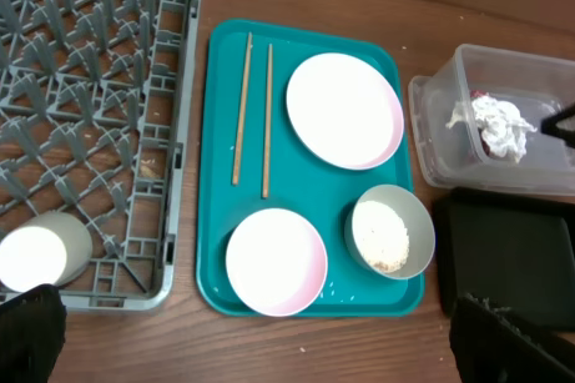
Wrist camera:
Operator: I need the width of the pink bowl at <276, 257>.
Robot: That'd be about 11.9 cm.
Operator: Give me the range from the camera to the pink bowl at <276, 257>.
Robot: I'd estimate 48.1 cm.
